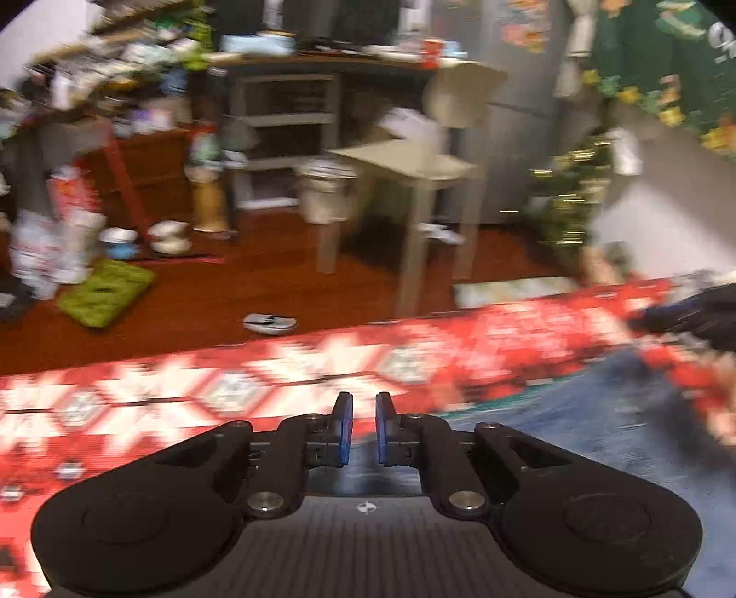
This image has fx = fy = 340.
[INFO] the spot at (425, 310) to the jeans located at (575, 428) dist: 90.6 cm
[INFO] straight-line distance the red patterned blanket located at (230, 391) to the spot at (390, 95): 147.5 cm
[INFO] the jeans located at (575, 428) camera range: 20.9 cm
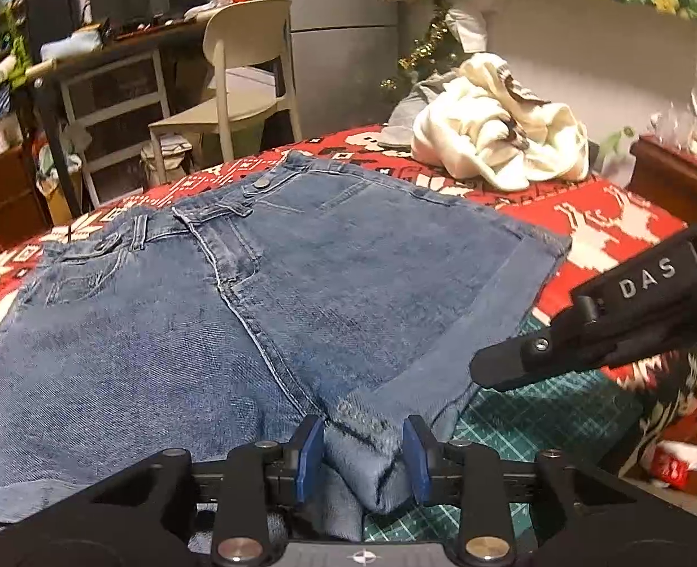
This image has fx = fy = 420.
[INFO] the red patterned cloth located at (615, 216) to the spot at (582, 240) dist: 9.1 cm
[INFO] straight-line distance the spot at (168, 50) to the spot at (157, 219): 161.7 cm
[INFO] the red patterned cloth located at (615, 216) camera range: 39.9 cm
